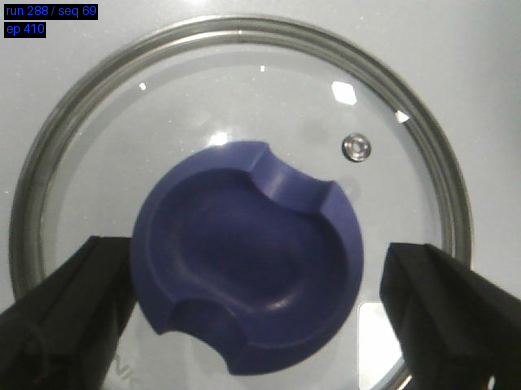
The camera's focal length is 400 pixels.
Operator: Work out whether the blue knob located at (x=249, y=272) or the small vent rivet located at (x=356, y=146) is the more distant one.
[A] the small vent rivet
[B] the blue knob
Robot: A
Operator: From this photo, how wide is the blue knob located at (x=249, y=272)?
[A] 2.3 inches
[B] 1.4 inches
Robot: A
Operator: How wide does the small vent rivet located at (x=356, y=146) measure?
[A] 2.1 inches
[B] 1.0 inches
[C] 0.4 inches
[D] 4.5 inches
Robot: C
